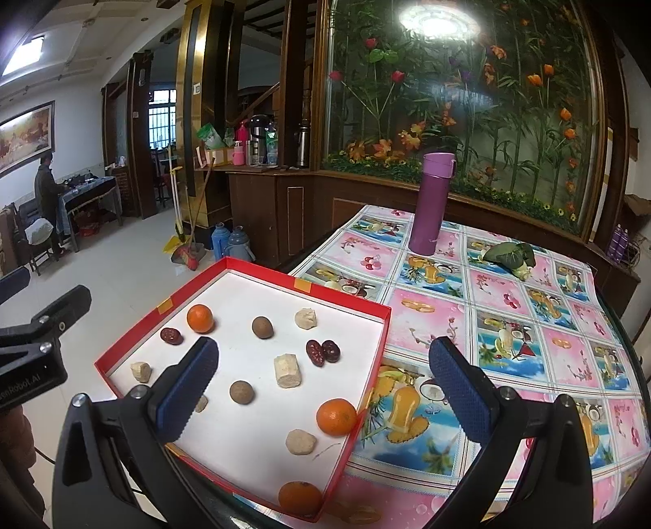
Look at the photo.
Which of the surface at (432, 233) and the surface at (140, 138) is at the front, depth-wise? Tell me briefly. The surface at (432, 233) is closer.
How far does the surface at (432, 233) sit from the surface at (218, 245) in meters? Tell me briefly. 1.52 m or so.
How far away does the surface at (218, 245) sit from the point where this was shot in meters? Tell me briefly. Around 1.65 m.
Which one's further back, the surface at (219, 257) or the surface at (370, 454)? Tell me briefly. Farther: the surface at (219, 257)
